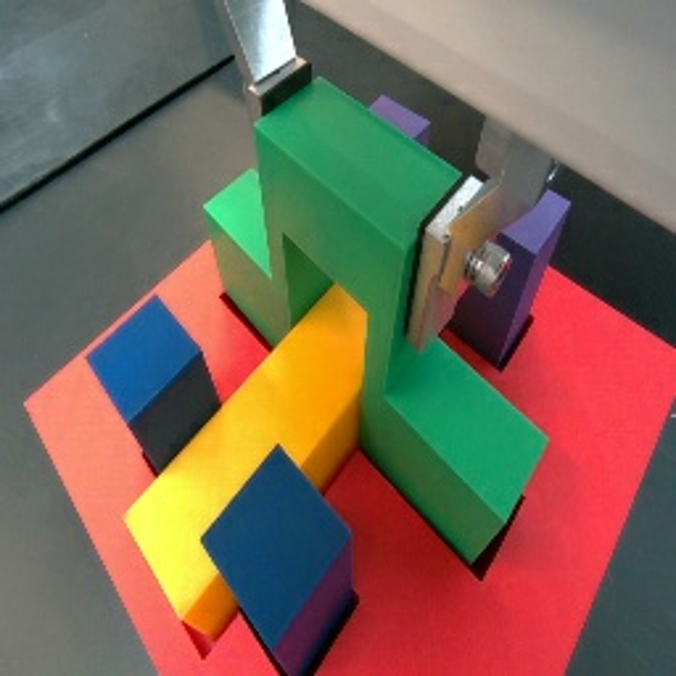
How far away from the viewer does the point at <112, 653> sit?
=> About 20 centimeters.
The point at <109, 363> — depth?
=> About 14 centimeters.
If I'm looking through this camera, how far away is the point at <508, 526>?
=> About 18 centimeters.
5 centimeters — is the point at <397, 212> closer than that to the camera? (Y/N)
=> N.
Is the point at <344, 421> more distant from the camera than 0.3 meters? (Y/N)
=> N.
